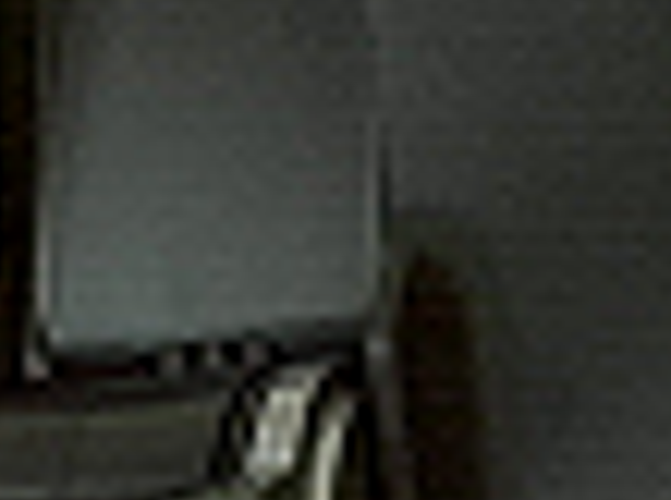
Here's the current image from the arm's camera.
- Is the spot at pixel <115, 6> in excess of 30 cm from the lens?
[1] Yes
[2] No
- 1
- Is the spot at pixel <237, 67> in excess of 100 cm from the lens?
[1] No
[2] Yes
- 1
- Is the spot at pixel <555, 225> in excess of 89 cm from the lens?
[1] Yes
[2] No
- 2
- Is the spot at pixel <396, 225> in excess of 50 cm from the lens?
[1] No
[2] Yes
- 1
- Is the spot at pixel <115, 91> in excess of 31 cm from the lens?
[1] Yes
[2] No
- 1
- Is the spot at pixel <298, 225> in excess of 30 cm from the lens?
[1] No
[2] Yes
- 2
